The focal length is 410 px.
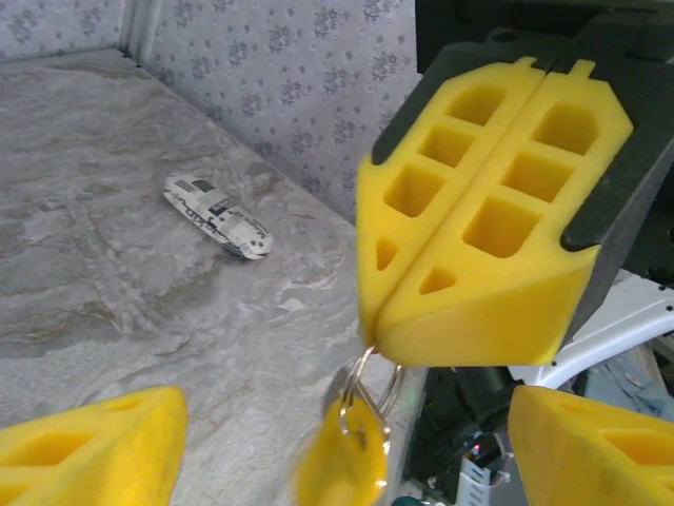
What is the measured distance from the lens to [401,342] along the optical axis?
0.250ft

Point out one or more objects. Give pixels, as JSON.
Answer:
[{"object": "thin metal keyring", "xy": [354, 377]}]

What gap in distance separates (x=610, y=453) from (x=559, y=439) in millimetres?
11

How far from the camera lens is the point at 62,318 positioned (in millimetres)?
389

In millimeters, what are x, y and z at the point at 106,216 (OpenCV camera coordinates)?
(-280, -44, 487)

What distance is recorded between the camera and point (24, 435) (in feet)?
0.224

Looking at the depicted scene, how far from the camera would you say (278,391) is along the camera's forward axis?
1.487ft

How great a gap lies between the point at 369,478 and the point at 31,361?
39.4 cm

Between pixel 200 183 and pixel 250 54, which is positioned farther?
pixel 250 54

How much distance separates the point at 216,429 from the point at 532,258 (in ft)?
1.301

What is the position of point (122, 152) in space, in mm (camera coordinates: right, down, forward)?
(-303, -140, 566)

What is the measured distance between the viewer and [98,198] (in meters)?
0.497

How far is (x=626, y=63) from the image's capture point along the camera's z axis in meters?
0.078

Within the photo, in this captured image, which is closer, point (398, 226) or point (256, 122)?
point (398, 226)

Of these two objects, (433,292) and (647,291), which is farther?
(647,291)

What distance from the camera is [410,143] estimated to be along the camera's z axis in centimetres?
8.9

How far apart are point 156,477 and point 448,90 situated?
10.1cm

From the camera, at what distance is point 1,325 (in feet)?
1.183
